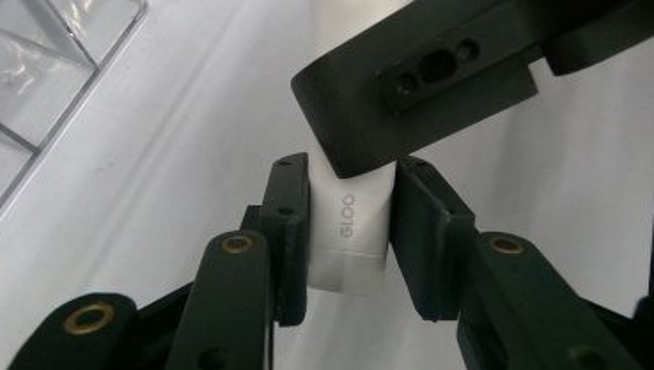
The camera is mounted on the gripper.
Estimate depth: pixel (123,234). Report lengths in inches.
5.6 inches.
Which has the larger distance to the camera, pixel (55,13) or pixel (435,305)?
Pixel (55,13).
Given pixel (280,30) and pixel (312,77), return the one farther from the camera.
Pixel (280,30).
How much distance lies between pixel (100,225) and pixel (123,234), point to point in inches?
0.4 inches.
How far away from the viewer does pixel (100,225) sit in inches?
5.6 inches.
